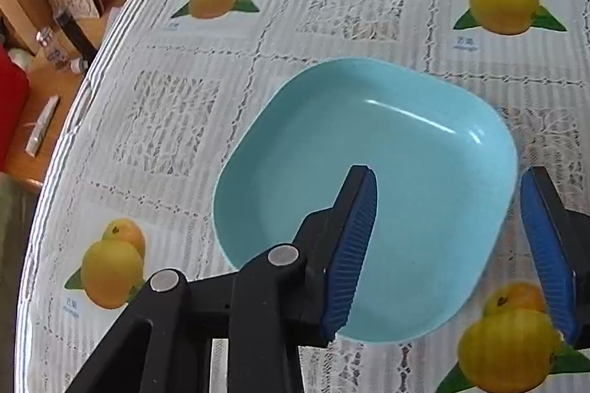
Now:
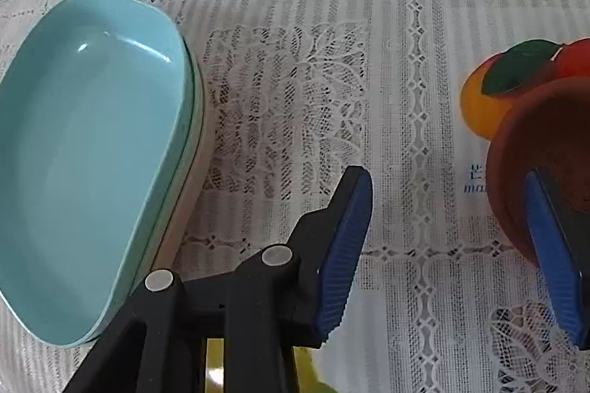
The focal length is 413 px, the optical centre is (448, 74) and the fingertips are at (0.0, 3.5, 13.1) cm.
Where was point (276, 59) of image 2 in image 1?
[520, 131]
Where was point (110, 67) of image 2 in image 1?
[394, 125]
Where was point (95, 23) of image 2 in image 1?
[362, 87]
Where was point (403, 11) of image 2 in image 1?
out of view
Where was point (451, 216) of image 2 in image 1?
out of view
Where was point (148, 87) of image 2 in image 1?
[436, 147]
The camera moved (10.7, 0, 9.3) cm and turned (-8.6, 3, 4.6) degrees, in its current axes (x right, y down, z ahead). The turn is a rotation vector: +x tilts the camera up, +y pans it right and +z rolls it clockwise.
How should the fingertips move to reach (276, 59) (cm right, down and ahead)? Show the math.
Match in image 1: (520, 131)
Lens distortion: small
Corrected for the turn = (520, 131) rotated by (8.6, -3, -4.6) degrees = (499, 64)
Parallax in x = 499 - 276 = 223 px
Pixels from centre = 499 - 448 = 51 px
Depth = (focal length · move right - pixels from centre · move ahead) / parallax = (413 · 10.7 - 51 · 9.3) / 223 = (4419.1 - 474.3) / 223 = 3944.8 / 223 = 17.7 cm
Right of the camera ≈ -7.9 cm
Down from the camera ≈ -0.7 cm
Offset = (right, down, depth) - fingertips = (-7.9, -0.7, 17.7) - (0.0, 3.5, 13.1) = (-7.9, -4.2, 4.6) cm
If I closed now, would that point be between the fingertips? no
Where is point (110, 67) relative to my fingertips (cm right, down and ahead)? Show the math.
Match in image 1: (394, 125)
Lens distortion: too large to triangulate
Depth ≈ 14.7 cm
Right of the camera ≈ -16.1 cm
Down from the camera ≈ -0.3 cm
Offset = (right, down, depth) - fingertips = (-16.1, -0.3, 14.7) - (0.0, 3.5, 13.1) = (-16.1, -3.8, 1.6) cm
If I closed now, would that point be between the fingertips? no
